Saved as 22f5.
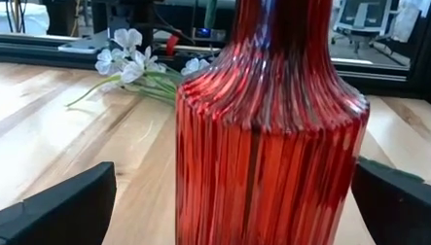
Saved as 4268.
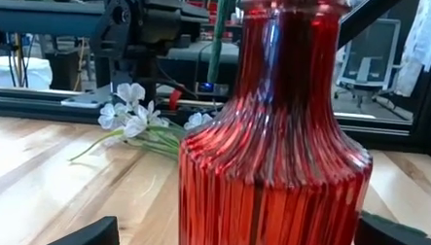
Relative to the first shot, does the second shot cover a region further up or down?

up

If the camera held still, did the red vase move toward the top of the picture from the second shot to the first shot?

yes

